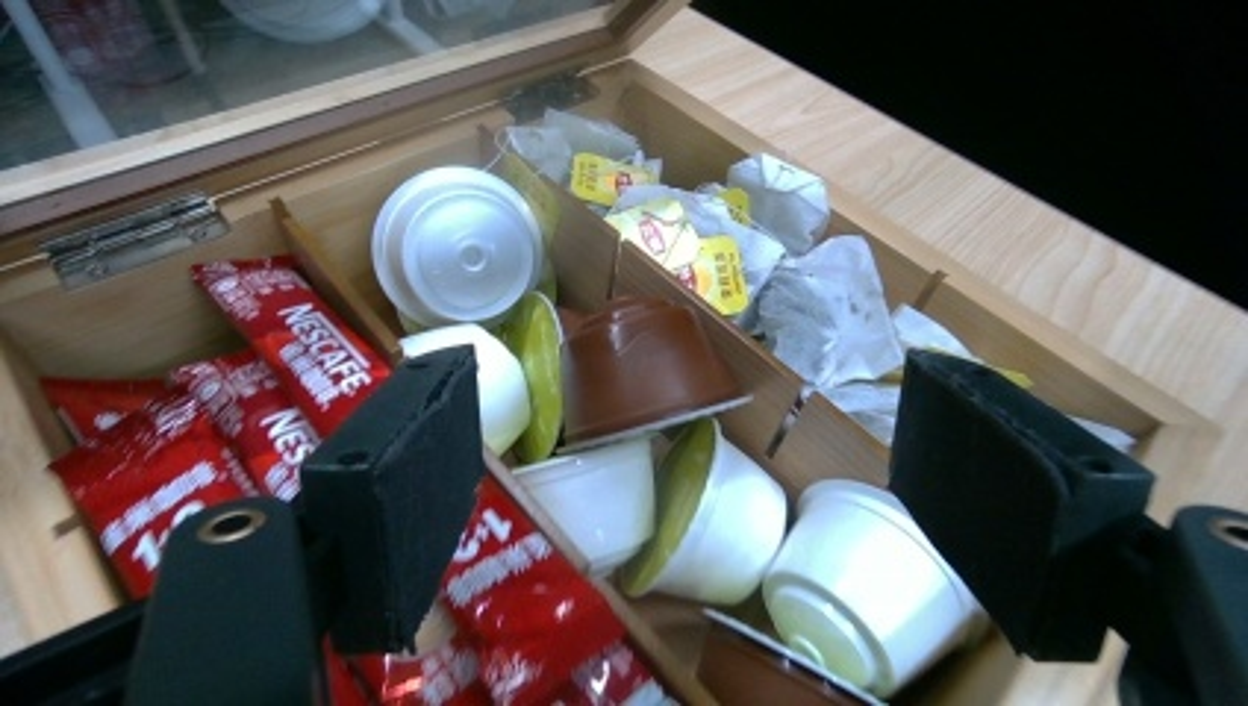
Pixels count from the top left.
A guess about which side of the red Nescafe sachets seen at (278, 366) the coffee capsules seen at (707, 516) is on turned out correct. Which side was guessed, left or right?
right
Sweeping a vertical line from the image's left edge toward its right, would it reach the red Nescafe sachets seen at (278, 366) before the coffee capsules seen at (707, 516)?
yes
